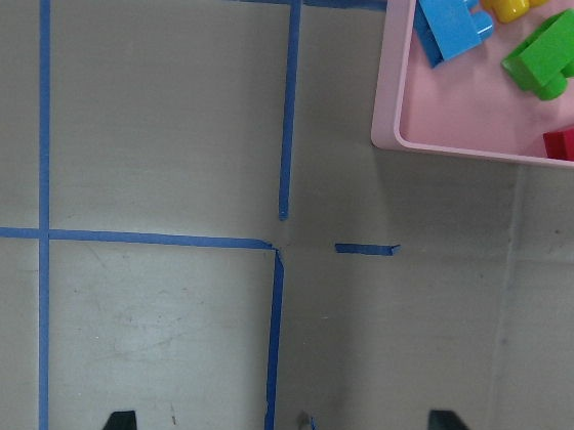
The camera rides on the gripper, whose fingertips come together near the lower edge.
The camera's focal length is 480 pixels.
Operator: How far must the fingertips go to be at the block seen at (x=447, y=30) (cm)? Use a full sentence.
Robot: The block seen at (x=447, y=30) sits 40.8 cm from the gripper's fingertips.
